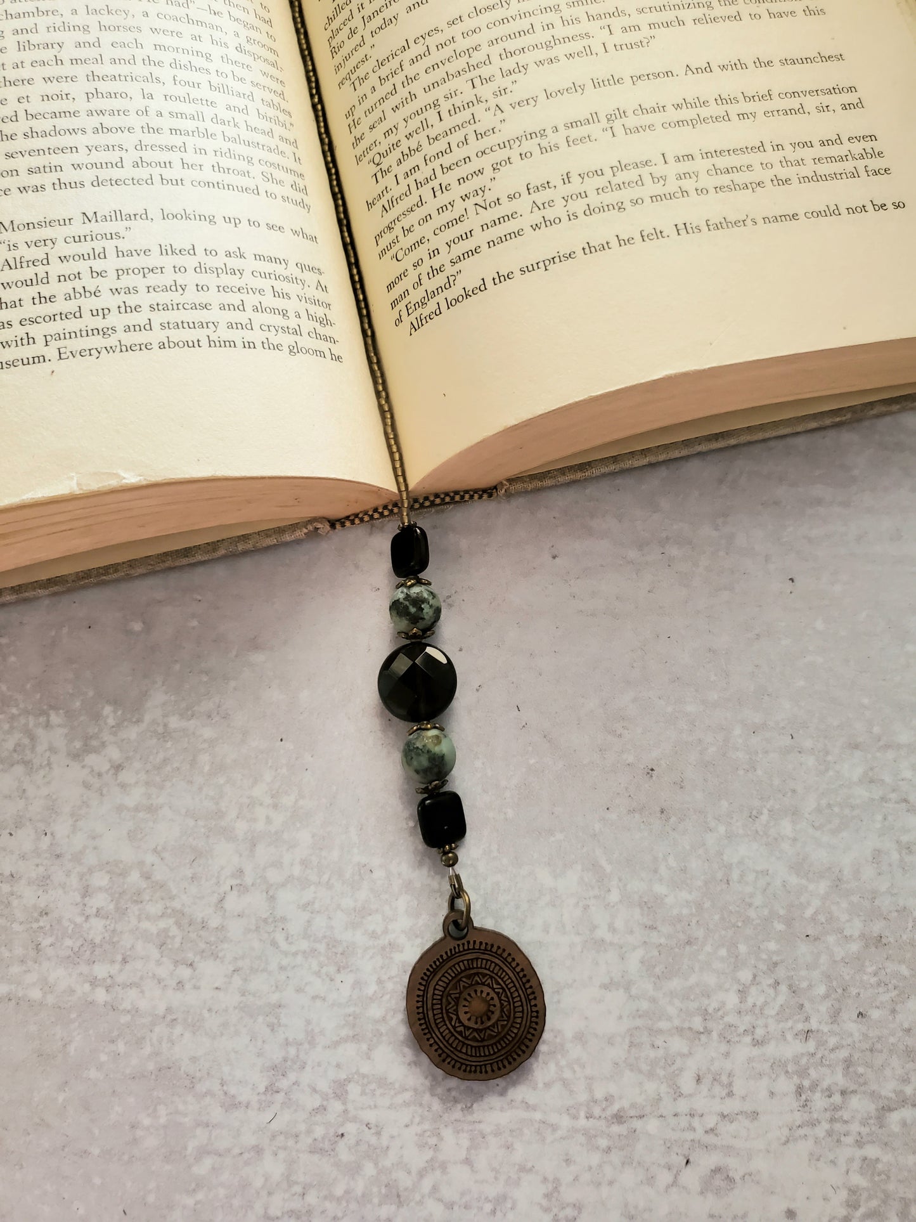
[request] For this image, determine the depth of the beaded bookmark. Reply in plain English.
[reply] Close to 9.4 inches.
[request] Estimate the distance between the camera and the bronze medallion charm. Reply in plain English.
[reply] It's about 9.3 inches away.
[request] How far does the camera sit from pixel (455, 442)? Reply in plain English.
[reply] That's 9.8 inches.
[request] camera to pixel (37, 1020) distance pls
Reply in plain English.
[reply] It's 9.5 inches away.
[request] Work out how far pixel (87, 417) is from the camera's viewpoint. Reply in plain English.
[reply] Close to 9.0 inches.
[request] Give an estimate of the distance between the bronze medallion charm at (475, 1004) and the beaded bookmark at (466, 961). Reply in plain English.
[reply] ~0.3 inches
[request] Where along the depth axis is pixel (64, 678), counting from the camera? Reply in plain English.
[reply] It's about 10.2 inches away.
